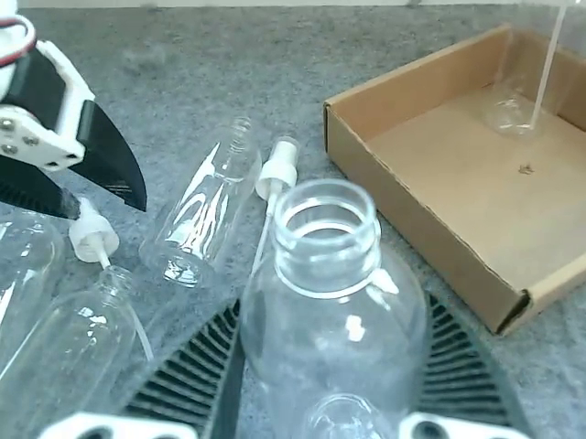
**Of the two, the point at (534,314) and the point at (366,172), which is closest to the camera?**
The point at (534,314)

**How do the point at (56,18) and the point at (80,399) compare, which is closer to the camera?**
The point at (80,399)

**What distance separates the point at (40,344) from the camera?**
20.8 cm

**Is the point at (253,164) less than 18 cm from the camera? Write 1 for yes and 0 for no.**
0

